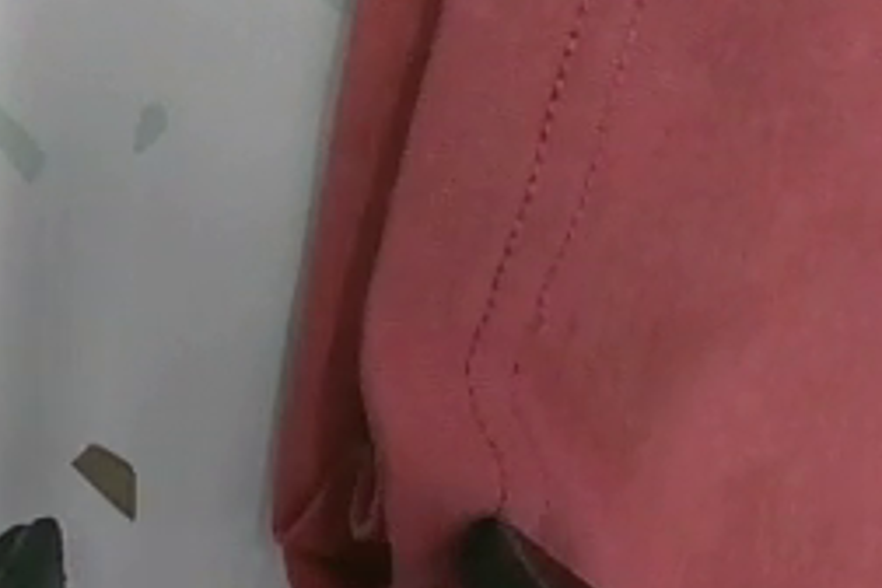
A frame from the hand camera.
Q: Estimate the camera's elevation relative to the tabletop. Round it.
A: 0.14 metres
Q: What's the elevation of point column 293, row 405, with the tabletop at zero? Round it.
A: 0.00 metres
